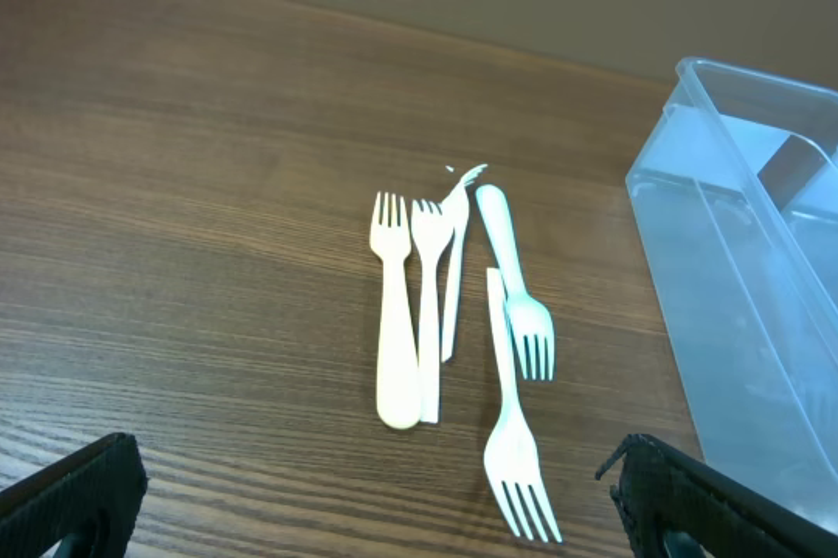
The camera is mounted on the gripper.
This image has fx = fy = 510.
Aligning with the container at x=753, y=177. Lateral correction? Vertical correction? Right 191 mm / up 7 mm.
how far do I still have to push forward to be even with the white fork at x=399, y=389 127 mm.
How far forward along the gripper's axis does the container sit relative to the gripper's fingertips? 184 mm.
Which way, and how far, should the hand shift sideways to be centered on the white fork at x=399, y=389? Right 8 mm.
